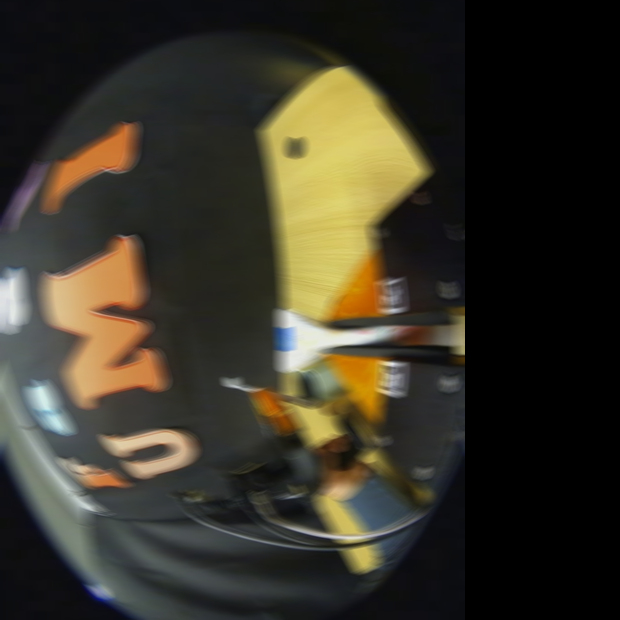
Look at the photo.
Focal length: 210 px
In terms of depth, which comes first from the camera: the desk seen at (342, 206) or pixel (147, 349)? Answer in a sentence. In the comparison between the desk seen at (342, 206) and pixel (147, 349), the closer to the camera is the desk seen at (342, 206).
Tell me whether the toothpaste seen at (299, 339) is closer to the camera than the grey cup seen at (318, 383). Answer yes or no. Yes.
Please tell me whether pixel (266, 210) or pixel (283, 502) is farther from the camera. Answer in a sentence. Of the pair pixel (266, 210) and pixel (283, 502), the one farther out is pixel (283, 502).
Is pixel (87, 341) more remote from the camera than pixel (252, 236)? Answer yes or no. No.
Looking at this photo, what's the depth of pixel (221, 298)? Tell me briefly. The z-distance from the camera to pixel (221, 298) is 45.9 cm.
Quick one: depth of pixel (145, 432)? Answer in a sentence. From where the picture was taken, pixel (145, 432) is about 45.3 cm away.
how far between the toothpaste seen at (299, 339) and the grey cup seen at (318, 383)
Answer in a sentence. A straight line from the toothpaste seen at (299, 339) to the grey cup seen at (318, 383) would be 19.6 cm long.
